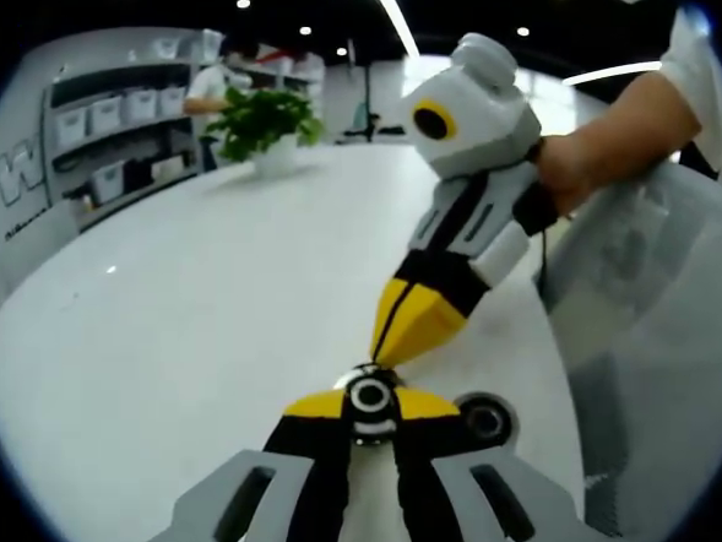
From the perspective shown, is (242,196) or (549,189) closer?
(549,189)

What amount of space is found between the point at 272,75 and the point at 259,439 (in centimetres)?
361.7

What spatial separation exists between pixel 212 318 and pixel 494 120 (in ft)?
0.82

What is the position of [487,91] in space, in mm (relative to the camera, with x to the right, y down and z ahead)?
(67, -96, 103)

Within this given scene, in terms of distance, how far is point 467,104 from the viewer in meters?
0.11

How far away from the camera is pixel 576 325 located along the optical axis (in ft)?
0.57

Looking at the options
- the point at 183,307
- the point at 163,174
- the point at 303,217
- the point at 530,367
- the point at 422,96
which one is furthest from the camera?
the point at 163,174

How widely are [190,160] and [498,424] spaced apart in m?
3.13

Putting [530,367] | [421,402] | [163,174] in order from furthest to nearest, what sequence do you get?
[163,174] → [530,367] → [421,402]

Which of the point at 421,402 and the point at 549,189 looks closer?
the point at 421,402

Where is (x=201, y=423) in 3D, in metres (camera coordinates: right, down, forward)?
(-0.097, 0.093, 0.117)

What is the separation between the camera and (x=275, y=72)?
243.2cm

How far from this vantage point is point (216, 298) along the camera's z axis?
224 mm

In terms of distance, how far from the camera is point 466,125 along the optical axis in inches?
4.53

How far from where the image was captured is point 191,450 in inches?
3.92

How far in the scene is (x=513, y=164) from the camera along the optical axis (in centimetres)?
12.0

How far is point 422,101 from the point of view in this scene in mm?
120

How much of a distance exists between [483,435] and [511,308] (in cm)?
13.9

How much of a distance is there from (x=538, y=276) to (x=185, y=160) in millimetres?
3062

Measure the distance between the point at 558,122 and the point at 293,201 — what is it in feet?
17.61

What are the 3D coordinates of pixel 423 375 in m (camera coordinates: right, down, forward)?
(0.040, 0.067, 0.154)

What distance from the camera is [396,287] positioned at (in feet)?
0.50

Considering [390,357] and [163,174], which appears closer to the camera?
[390,357]
